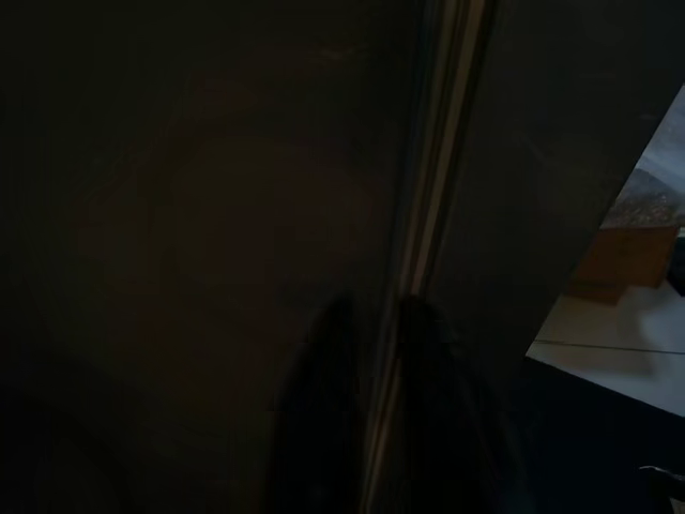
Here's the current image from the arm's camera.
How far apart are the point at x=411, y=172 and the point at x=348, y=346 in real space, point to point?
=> 3.8 cm.
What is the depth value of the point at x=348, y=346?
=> 8.1 cm.
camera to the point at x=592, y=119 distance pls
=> 9.1 cm.
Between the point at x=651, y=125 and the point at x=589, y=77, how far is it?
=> 2.1 cm.
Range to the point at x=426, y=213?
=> 9.6 cm.
